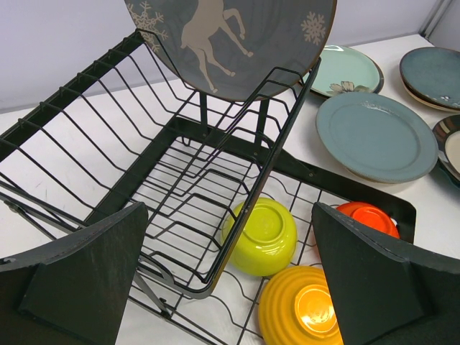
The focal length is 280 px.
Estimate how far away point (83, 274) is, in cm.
8.8
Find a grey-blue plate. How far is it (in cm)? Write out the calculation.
Location: (371, 132)
Edges: (320, 109), (434, 166)
Apparent span = sqrt((434 - 320)^2 + (166 - 109)^2) = 127 px
True span: about 22.2 cm
Distance = focal length * true span / apparent span = 280 * 22.2 / 127 = 48.9 cm
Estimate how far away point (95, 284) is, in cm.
9.5
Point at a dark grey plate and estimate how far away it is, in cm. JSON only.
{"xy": [224, 44], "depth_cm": 28.9}
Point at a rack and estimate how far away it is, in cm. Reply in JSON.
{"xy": [181, 150], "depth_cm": 51.4}
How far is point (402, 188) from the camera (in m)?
0.50
